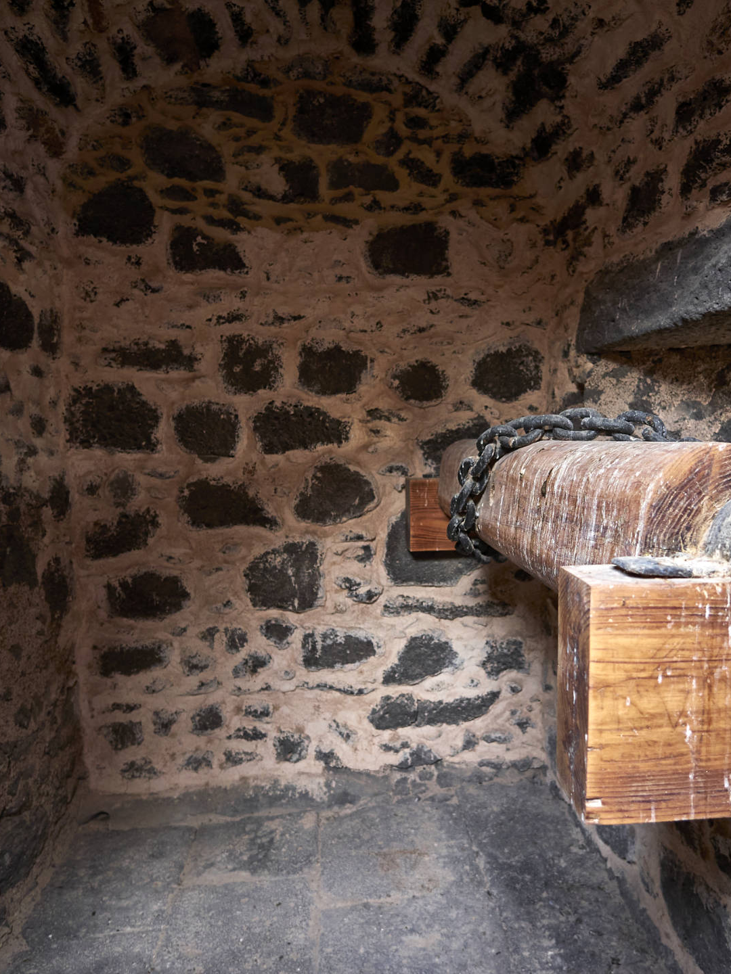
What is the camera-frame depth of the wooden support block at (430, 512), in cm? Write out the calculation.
Edges: (428, 478), (432, 551)
True span across the view ~ 21.6 cm
Span in pixels = sqrt((432 - 428)**2 + (551 - 478)**2) = 73 px
Focal length ~ 600 px
Distance from the camera = focal length * true span / span in pixels = 600 * 21.6 / 73 = 177.5 cm
